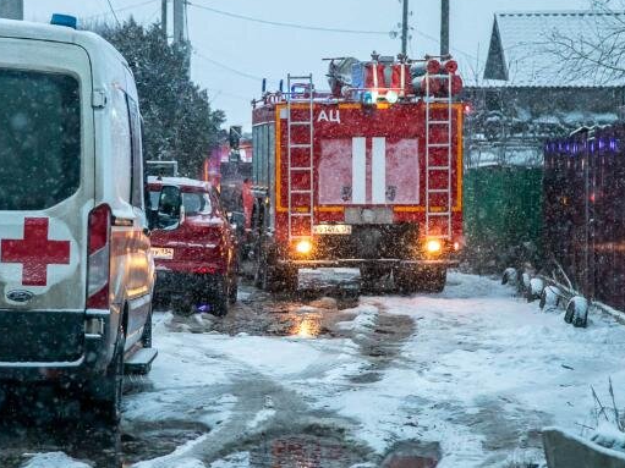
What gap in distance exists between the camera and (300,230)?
1863 cm

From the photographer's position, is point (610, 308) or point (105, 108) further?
point (610, 308)

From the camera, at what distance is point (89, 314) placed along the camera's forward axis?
7.33 m

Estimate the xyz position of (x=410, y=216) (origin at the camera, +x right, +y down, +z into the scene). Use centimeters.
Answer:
(150, -26, 1870)

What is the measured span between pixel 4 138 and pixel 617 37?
1319 cm

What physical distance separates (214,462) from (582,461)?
2655 millimetres

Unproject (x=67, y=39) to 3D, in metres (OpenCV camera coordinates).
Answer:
(-1.51, -1.20, 7.37)

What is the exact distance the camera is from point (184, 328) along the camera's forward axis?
14.2 metres

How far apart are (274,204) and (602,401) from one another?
9880 millimetres

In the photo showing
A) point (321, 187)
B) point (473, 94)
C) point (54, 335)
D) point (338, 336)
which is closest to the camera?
point (54, 335)

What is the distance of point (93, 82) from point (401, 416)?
3450 millimetres

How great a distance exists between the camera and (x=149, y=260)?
10.1 meters

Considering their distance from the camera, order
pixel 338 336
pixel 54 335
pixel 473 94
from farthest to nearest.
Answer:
pixel 473 94
pixel 338 336
pixel 54 335

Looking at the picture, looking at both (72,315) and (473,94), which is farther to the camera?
(473,94)

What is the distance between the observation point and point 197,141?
3619 cm

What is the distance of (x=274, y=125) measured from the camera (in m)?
18.8

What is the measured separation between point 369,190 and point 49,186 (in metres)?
11.6

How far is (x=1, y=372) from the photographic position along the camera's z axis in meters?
7.22

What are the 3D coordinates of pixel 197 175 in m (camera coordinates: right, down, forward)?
(-3.47, -1.77, 36.43)

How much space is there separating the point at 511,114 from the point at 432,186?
28.3m

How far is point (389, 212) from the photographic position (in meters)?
18.6

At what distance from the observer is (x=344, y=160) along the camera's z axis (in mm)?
18588

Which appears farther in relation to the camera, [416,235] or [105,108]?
[416,235]
